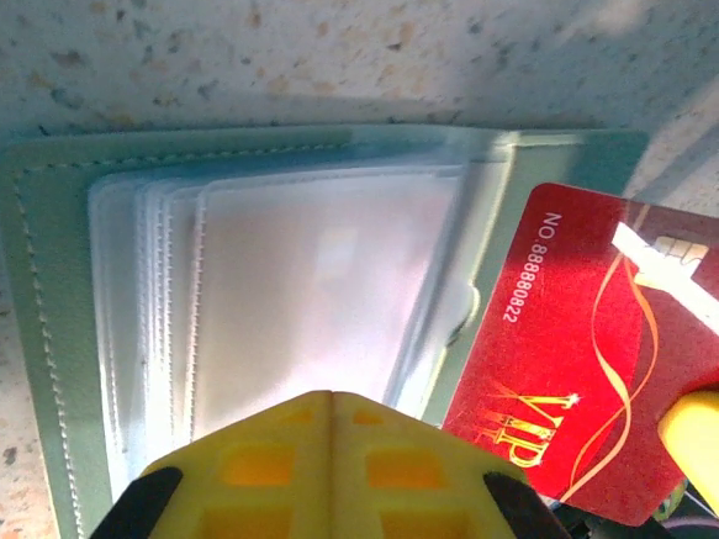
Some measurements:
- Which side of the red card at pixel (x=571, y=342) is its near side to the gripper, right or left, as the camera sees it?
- Left.
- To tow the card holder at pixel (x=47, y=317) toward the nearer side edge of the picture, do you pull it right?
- No.
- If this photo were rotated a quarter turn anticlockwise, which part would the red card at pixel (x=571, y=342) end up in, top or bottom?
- Top.
